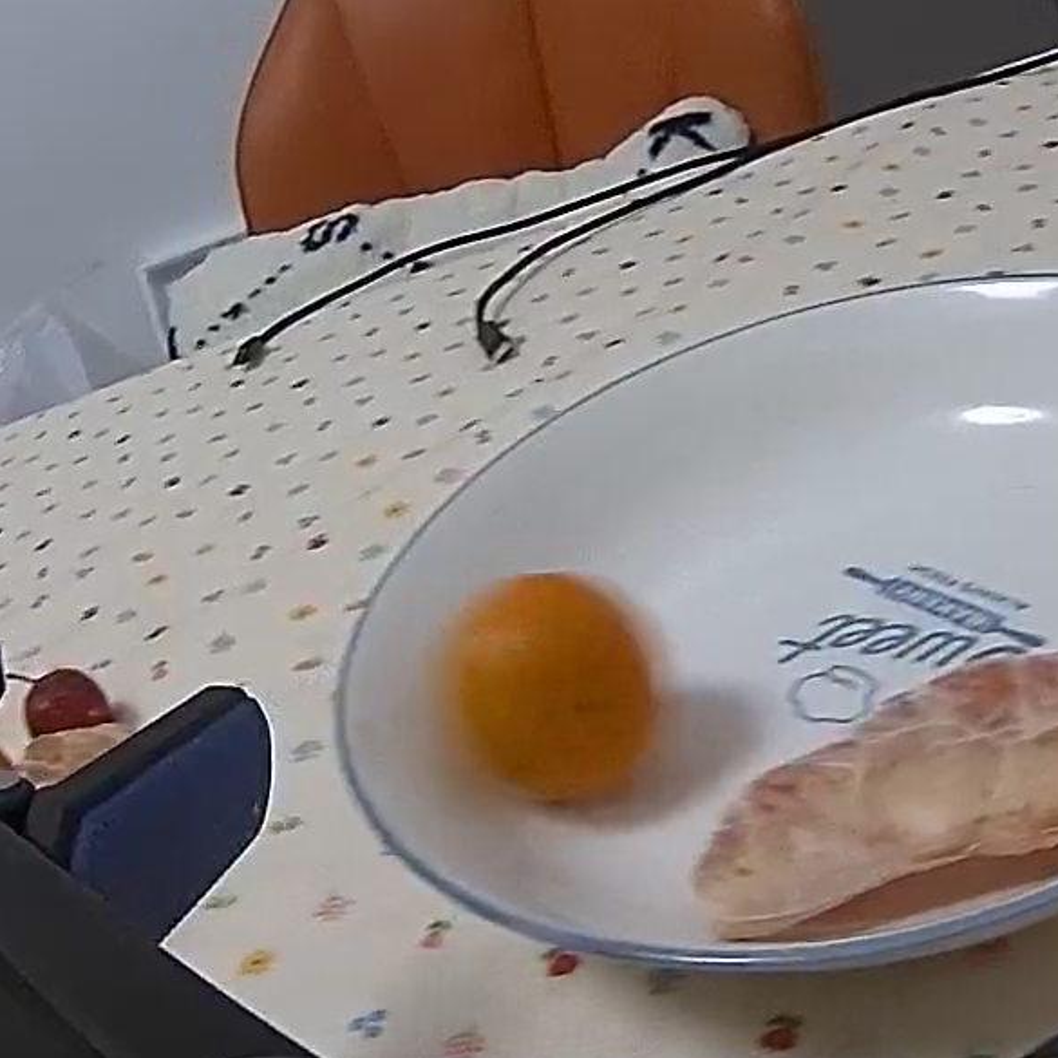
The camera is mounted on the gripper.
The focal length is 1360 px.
### Splitting the image down the middle and listing items per half, on which half's list, right or left, does the plate at 859,496 appear?
right

### Suppose this picture is shown in a mirrored, selfie-style preview. Does the red fruit at 66,700 appear on the left or right side of the large orange at 547,675?
right

### Would moving the red fruit at 66,700 a bit to the left, as the camera sees it, bring it sideways closer to the large orange at 547,675?
no

